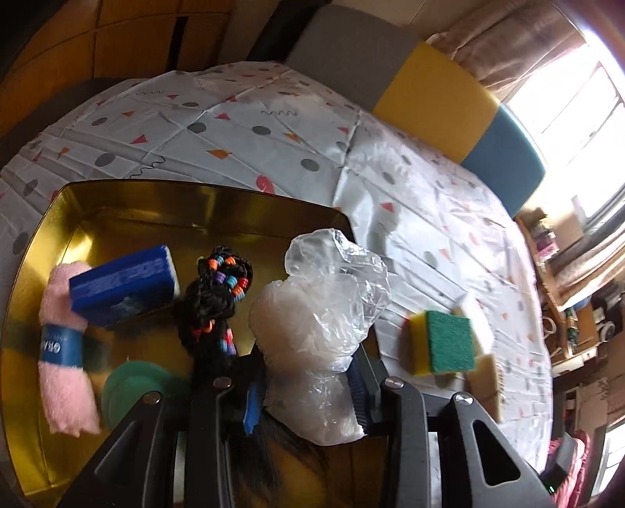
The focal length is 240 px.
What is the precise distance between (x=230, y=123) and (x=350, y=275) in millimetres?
338

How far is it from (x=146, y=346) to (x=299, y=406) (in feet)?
0.427

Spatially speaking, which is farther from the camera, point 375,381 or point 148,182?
point 148,182

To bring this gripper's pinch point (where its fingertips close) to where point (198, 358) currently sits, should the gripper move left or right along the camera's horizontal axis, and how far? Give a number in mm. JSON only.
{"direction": "left", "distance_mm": 65}

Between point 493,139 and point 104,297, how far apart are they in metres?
1.085

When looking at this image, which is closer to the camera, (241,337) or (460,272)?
(241,337)

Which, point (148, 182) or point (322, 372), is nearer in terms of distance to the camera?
point (322, 372)

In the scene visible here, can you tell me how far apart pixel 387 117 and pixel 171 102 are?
27.75 inches

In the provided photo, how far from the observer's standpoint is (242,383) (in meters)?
0.076

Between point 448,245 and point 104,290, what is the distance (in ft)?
1.537

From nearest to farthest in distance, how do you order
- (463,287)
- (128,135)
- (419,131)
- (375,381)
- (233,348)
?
1. (375,381)
2. (233,348)
3. (128,135)
4. (463,287)
5. (419,131)

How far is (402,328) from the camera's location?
0.243m

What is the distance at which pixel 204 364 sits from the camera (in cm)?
12.4

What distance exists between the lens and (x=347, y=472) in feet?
0.488

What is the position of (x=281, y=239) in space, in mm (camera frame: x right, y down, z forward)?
(-26, -33, 234)

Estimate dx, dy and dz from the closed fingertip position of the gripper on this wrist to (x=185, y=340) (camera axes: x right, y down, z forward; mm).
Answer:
(-76, 8, 3)

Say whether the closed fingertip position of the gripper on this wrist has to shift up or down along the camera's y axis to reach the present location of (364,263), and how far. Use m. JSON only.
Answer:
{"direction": "up", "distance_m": 0.039}

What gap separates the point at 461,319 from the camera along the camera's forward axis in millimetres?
254

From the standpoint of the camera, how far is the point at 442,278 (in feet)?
1.061

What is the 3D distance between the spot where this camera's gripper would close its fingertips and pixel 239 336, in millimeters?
73

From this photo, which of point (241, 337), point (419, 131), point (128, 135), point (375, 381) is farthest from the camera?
point (419, 131)

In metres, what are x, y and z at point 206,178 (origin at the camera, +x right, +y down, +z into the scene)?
(-0.114, -0.106, 0.238)

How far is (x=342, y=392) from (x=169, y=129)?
0.375 m

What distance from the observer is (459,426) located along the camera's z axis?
0.049m

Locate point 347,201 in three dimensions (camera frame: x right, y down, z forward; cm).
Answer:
(5.4, -9.6, 30.8)

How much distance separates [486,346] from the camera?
275mm

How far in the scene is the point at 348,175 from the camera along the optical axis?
34.2 centimetres
